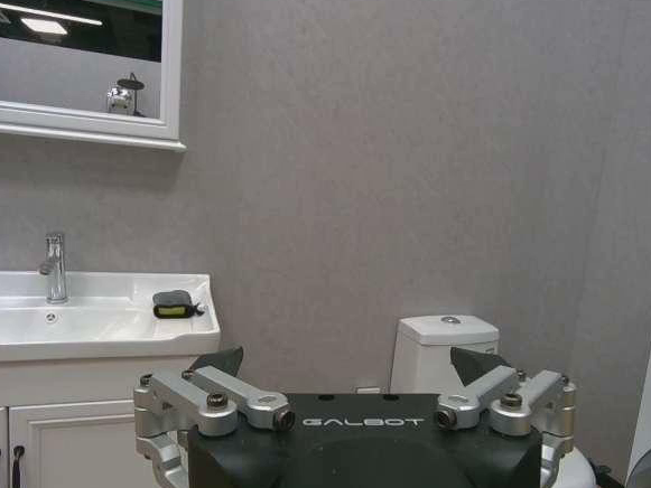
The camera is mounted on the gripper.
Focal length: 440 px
1. Which is the more distant of the surface at 21,111 and the surface at 424,265?
surface at 424,265
2. How far apart are the surface at 1,486 and the surface at 509,132 in real space, point to point? Answer in m. Leave out the unit.
1.75
3. Say how far the surface at 35,371 is from the surface at 21,111. Answer in m. Leave out the unit.
0.63
4. So which is further, the surface at 183,94 or the surface at 645,234?
surface at 645,234
5. How much further from the camera does the surface at 509,132 appear to be than the surface at 1,486? Answer in m. Leave out the unit.
0.76
6. How far does the surface at 35,371 lie from the point of view of this shot? Answer in m. Leave out the unit.
0.82
7. Work out how far the surface at 424,265 is from the surface at 645,234. Answer in m. Leave out the unit.
0.85
